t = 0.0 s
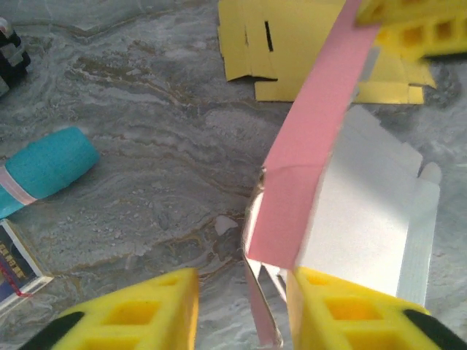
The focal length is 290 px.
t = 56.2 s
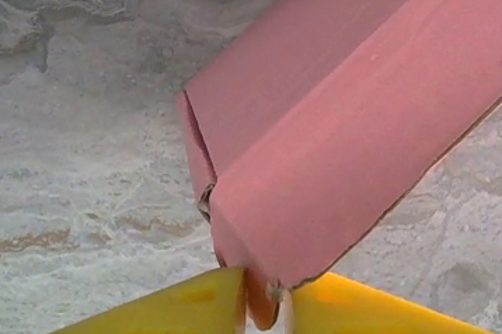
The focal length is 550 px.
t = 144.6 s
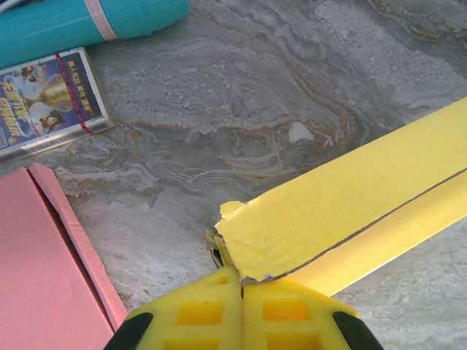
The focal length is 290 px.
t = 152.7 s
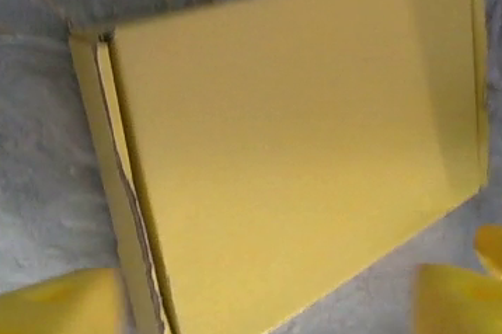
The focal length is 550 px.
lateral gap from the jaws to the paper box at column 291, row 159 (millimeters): right: 11
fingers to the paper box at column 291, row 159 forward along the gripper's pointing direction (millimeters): 114
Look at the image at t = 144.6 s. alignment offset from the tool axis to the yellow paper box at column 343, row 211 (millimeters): right: 34; up: 20
